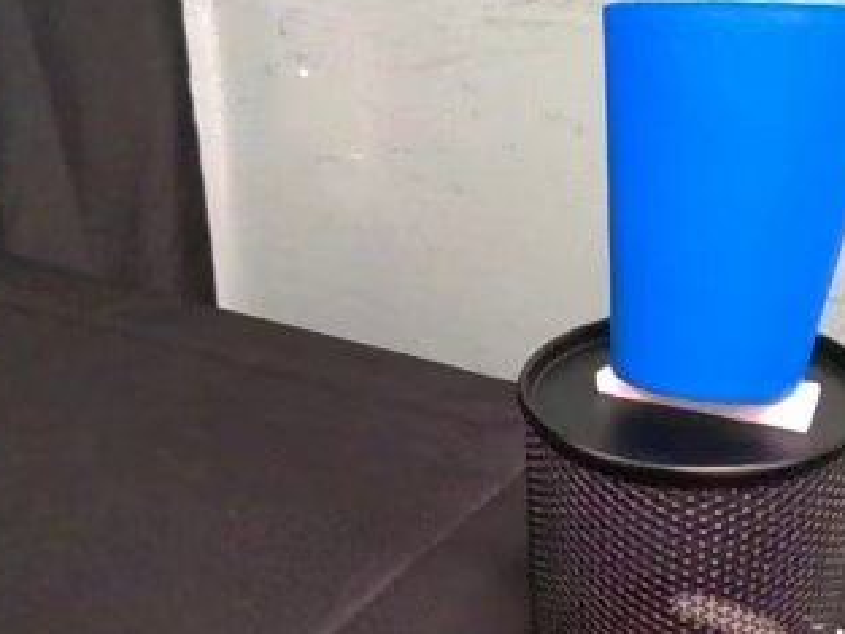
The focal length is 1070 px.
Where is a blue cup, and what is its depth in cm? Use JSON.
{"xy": [746, 103], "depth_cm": 20.4}
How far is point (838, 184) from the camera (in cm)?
21.5
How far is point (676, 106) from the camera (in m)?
0.211
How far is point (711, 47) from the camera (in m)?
0.203
